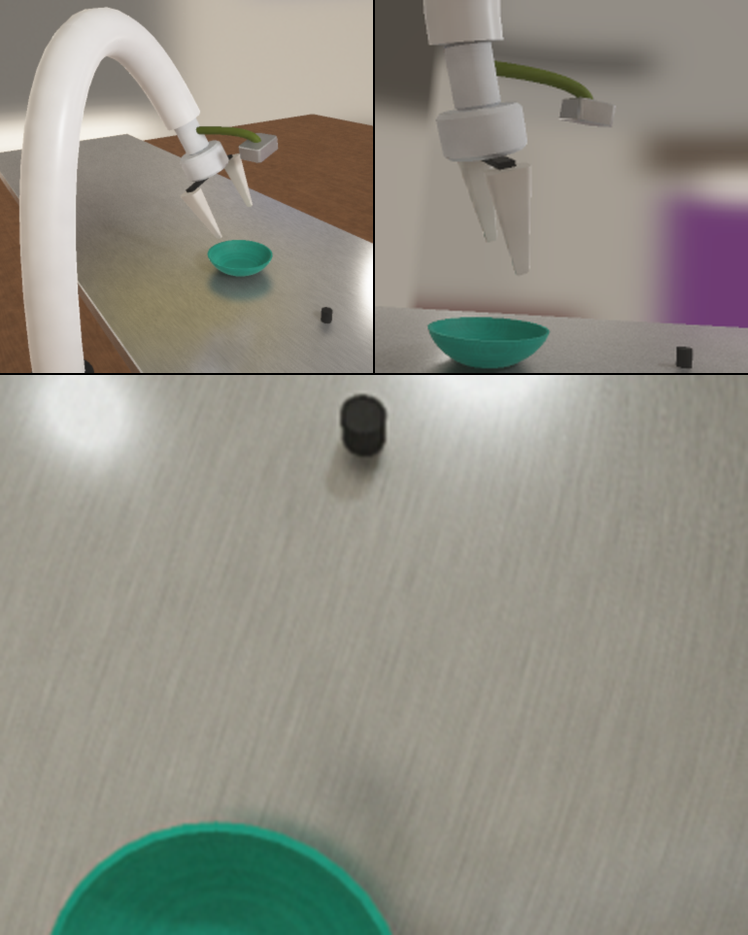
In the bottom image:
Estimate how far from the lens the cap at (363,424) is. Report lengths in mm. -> 251 millimetres
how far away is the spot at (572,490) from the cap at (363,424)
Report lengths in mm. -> 84 millimetres
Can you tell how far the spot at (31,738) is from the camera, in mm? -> 246 millimetres
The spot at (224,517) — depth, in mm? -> 263 millimetres
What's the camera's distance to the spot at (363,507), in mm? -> 265 millimetres
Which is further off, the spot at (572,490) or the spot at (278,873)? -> the spot at (572,490)
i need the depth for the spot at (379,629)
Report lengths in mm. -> 256 millimetres
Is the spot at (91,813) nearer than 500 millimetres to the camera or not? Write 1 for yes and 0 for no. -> 1
